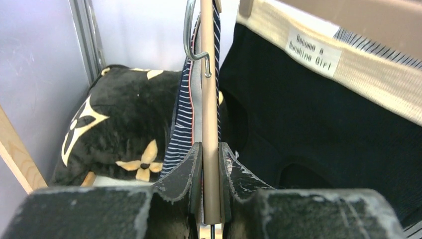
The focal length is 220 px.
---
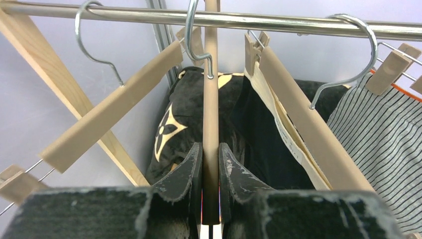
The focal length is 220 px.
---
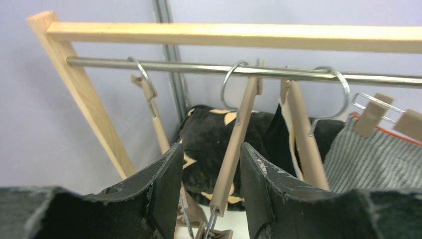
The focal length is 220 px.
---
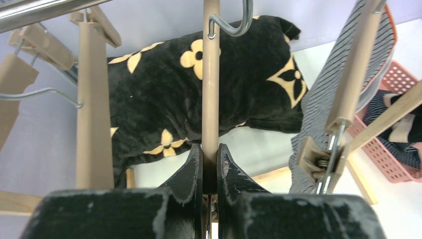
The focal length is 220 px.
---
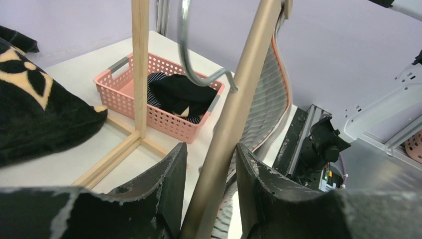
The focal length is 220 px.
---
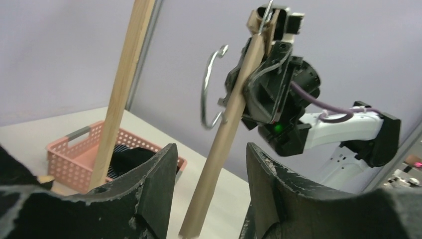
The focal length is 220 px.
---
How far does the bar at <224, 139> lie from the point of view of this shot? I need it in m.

Approx. 0.189 metres.

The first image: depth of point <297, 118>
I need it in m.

Approx. 0.247 metres.

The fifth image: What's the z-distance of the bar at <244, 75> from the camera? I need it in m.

Approx. 0.135 metres.

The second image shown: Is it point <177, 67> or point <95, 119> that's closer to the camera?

Point <95, 119>.

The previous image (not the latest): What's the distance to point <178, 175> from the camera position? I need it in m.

Approx. 0.111 metres.

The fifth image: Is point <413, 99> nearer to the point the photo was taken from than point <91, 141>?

Yes.

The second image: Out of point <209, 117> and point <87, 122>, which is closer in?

Point <209, 117>.

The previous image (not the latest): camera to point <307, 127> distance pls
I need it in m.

Approx. 0.724 metres.

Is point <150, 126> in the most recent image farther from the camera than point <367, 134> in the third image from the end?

Yes.

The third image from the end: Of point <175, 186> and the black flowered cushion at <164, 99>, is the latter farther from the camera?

Yes.

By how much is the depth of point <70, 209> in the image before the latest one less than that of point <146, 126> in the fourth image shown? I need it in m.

0.485 metres.

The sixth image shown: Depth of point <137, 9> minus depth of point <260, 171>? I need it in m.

Approx. 0.202 metres.

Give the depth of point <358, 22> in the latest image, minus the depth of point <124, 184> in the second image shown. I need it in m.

0.102 metres.

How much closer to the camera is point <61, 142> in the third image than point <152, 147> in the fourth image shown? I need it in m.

0.240 metres.

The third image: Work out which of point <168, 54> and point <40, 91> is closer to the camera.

Point <40, 91>.

